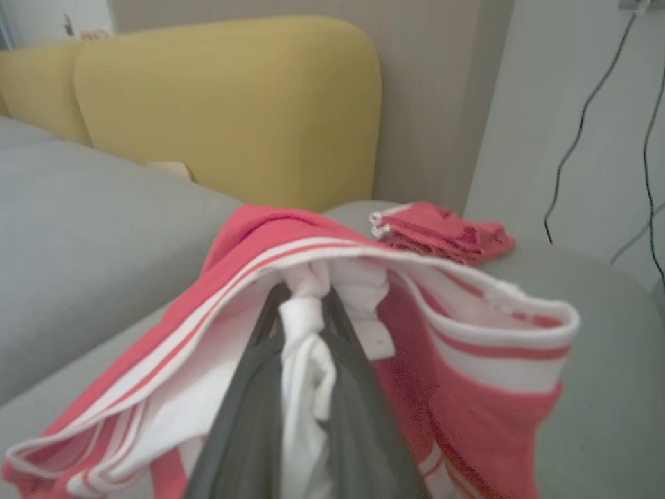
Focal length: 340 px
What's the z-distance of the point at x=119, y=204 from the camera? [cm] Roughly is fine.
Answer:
Roughly 65 centimeters.
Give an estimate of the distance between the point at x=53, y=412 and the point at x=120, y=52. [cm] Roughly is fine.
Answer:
roughly 108 centimeters
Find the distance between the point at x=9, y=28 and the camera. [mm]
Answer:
Approximately 2188 millimeters.
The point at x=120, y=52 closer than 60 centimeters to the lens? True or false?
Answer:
false
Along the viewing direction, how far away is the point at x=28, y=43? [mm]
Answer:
About 2071 millimeters from the camera.
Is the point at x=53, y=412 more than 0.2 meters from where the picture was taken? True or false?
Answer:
true
